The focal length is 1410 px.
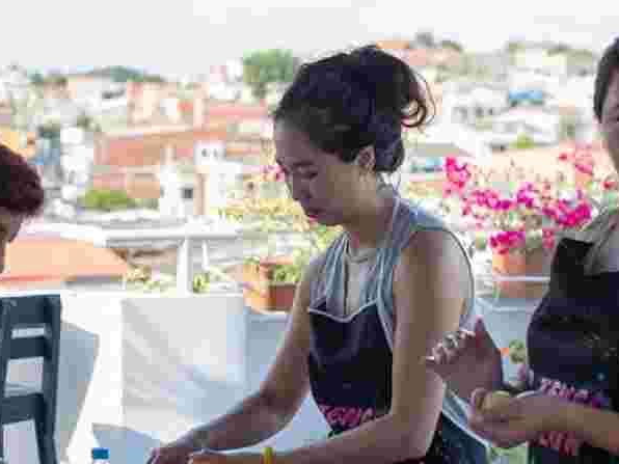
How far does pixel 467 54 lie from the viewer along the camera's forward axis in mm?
63182

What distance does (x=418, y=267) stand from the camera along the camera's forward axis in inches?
72.8

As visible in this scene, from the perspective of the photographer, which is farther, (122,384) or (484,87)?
(484,87)

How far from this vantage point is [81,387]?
14.1ft

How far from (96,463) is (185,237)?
238cm

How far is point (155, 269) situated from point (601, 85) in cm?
365

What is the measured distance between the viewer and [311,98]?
1.90 metres

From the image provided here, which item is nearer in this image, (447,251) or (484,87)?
(447,251)

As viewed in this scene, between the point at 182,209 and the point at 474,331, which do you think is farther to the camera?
the point at 182,209

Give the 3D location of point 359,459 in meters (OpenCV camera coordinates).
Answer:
(0.06, 0.29, 1.81)

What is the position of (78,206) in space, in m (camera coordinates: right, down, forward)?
(-6.60, -0.74, 40.24)

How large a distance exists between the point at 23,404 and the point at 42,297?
300mm

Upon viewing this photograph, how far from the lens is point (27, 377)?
4.40 meters

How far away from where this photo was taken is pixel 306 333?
6.98 ft

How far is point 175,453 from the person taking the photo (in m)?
2.00

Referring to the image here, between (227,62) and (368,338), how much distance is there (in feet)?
196

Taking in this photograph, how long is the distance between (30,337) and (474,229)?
161 cm

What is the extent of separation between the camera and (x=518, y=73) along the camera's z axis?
62454 mm

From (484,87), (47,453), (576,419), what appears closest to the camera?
(576,419)

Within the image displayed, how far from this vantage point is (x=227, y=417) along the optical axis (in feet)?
6.99

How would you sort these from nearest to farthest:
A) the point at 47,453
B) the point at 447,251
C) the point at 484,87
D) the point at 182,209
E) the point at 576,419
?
1. the point at 576,419
2. the point at 447,251
3. the point at 47,453
4. the point at 182,209
5. the point at 484,87

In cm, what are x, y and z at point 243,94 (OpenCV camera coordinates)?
(-257, -533, 5494)

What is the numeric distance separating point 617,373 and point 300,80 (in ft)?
2.19
